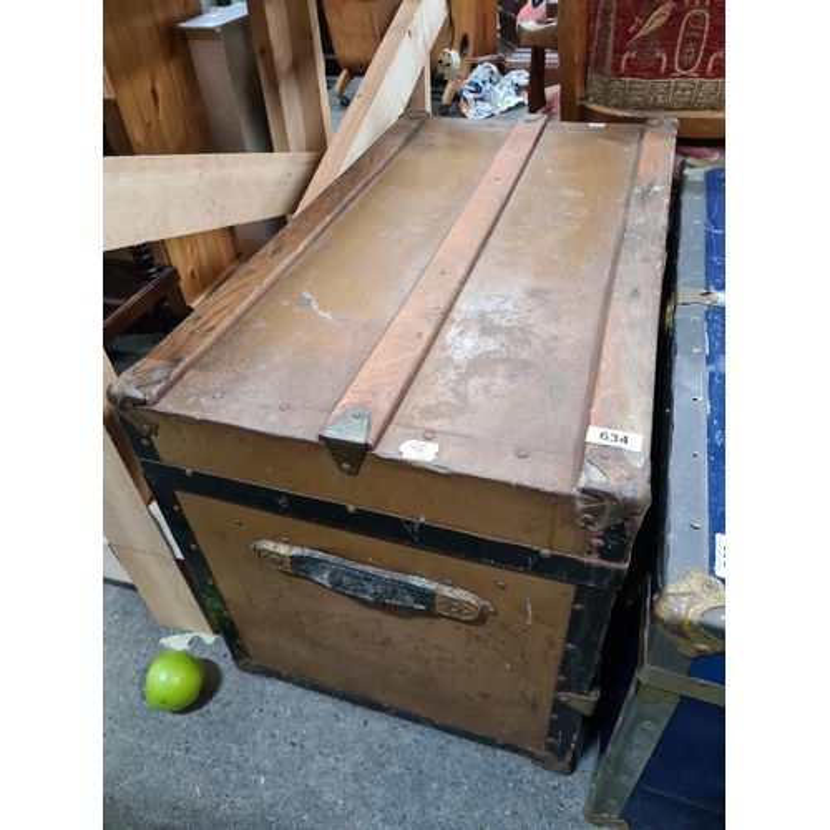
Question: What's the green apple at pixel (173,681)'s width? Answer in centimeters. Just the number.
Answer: 7.3

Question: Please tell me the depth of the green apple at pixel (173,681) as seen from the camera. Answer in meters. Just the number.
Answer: 1.011

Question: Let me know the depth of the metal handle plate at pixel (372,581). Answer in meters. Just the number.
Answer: 0.819

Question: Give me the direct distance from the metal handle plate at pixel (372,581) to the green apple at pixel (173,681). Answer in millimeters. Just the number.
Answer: 343

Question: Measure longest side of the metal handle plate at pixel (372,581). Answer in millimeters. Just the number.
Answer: 236

